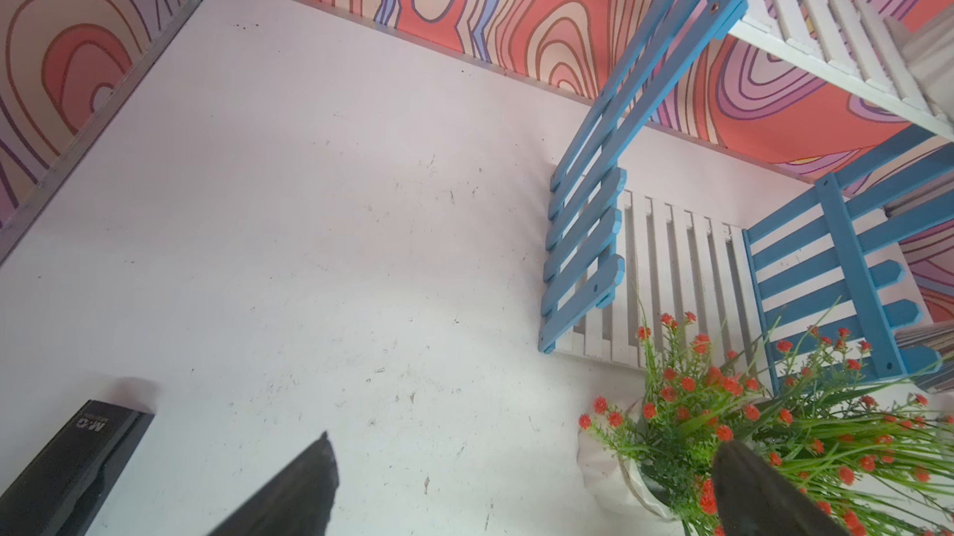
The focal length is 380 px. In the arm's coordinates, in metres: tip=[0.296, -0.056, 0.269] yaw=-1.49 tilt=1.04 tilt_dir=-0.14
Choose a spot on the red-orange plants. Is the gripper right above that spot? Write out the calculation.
Red-orange plants: pixel (714, 411)
Spot straight below the gripper: (406, 477)
Offset right in the picture ≈ 0.166 m
Offset up in the picture ≈ 0.033 m
Picture right, in the arm's axes = (cos(yaw), sin(yaw)) = (cos(-1.49), sin(-1.49)) = (0.081, -0.997)
Picture up, in the arm's axes = (-sin(yaw), cos(yaw)) = (0.997, 0.081)
Move = offset right × picture right + offset up × picture up = 0.166 × (0.081, -0.997) + 0.033 × (0.997, 0.081) = (0.046, -0.163) m
Goal = tip + move = (0.296, -0.056) + (0.046, -0.163) = (0.342, -0.219) m
Distance to move = √(0.046² + (-0.163)²) = 0.169 m
Lined up (within 0.02 m)? 0.169 ≥ 0.02, so no
